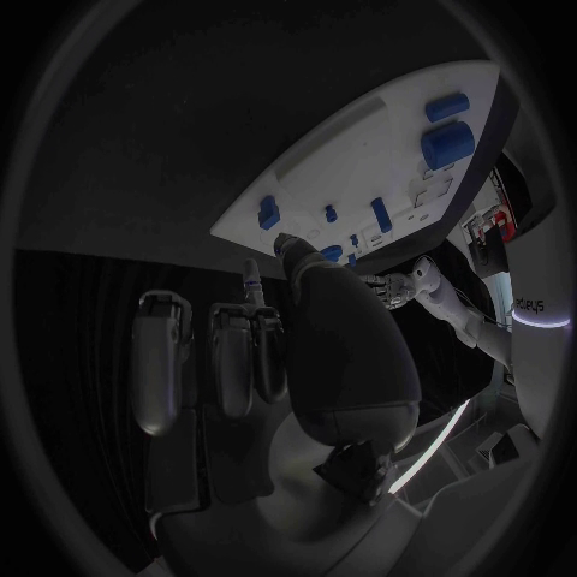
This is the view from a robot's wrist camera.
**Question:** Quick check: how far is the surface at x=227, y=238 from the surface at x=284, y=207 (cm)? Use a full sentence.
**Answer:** The segment joining the surface at x=227, y=238 and the surface at x=284, y=207 has a length of 9.2 cm.

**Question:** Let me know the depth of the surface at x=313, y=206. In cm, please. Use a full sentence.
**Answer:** The surface at x=313, y=206 has a depth from the camera of 18.3 cm.

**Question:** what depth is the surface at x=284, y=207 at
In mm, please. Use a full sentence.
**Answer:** Looking through the camera, the surface at x=284, y=207 is about 196 mm away.

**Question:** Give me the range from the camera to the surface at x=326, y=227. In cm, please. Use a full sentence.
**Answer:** The distance from the camera to the surface at x=326, y=227 is 23.9 cm.

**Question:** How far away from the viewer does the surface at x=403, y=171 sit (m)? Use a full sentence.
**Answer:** The surface at x=403, y=171 appears at a camera distance of 0.161 m.

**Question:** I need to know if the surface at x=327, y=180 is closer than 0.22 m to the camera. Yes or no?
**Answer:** yes

